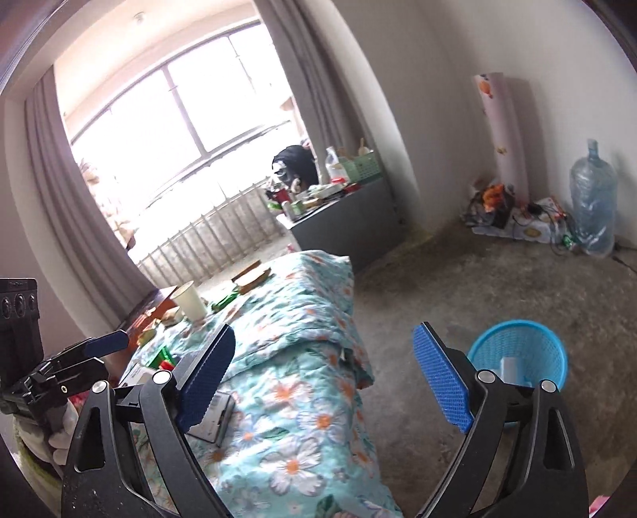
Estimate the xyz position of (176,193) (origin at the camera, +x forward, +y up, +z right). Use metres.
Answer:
(1.964, 0.661, -1.443)

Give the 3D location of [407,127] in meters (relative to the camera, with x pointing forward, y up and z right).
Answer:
(1.016, 0.652, 0.393)

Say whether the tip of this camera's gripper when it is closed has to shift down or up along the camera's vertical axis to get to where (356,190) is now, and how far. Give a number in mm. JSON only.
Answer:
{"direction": "up", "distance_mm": 391}

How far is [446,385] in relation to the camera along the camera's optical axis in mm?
75

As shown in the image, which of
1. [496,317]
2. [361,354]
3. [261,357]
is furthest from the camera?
[496,317]

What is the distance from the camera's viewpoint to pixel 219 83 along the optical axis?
182.4 centimetres

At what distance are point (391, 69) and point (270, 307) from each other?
46.39 inches

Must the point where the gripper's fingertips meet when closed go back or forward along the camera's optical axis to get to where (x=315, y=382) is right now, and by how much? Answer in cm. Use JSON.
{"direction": "forward", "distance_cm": 14.1}

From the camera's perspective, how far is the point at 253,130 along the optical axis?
6.933 feet

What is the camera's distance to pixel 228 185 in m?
2.13

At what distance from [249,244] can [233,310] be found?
204.6 centimetres

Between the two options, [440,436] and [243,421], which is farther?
[440,436]

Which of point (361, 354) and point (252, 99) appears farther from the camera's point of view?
point (252, 99)

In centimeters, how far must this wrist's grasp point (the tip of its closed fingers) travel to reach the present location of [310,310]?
26.6

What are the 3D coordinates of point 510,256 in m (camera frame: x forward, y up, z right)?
(0.861, 0.024, 0.814)

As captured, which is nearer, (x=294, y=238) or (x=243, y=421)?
(x=243, y=421)

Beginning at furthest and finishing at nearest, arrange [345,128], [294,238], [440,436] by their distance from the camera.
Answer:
1. [345,128]
2. [294,238]
3. [440,436]

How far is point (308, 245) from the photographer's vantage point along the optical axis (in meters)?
1.16

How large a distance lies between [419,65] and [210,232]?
2.24m

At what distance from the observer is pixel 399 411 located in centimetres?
59.3

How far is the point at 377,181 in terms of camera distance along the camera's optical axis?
1190 mm

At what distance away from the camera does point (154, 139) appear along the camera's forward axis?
70.60 inches

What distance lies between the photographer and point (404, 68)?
890 millimetres

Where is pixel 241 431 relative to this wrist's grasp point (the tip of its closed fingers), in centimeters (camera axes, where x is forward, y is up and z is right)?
(10.5, -17.2, -10.5)

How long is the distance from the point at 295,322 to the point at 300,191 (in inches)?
48.25

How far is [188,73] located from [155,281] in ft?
7.40

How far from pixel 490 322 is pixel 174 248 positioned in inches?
102.60
